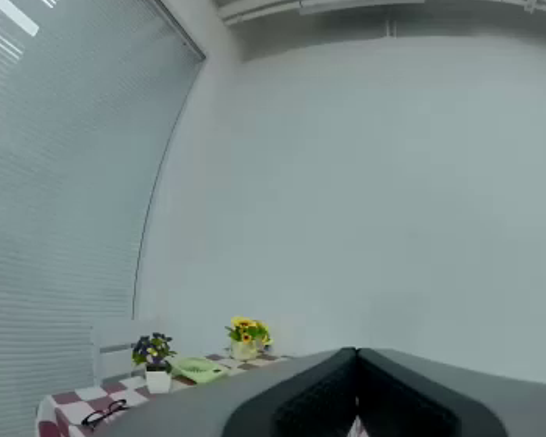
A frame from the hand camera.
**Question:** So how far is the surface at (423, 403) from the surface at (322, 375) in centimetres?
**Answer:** Approximately 3.6cm

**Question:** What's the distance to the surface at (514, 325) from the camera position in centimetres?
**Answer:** Approximately 52.1cm

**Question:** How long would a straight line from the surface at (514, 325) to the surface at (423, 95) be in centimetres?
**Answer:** Approximately 115.8cm

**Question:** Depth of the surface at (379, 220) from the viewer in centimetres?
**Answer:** Approximately 89.9cm

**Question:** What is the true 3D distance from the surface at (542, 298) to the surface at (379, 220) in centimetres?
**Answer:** Approximately 77.0cm

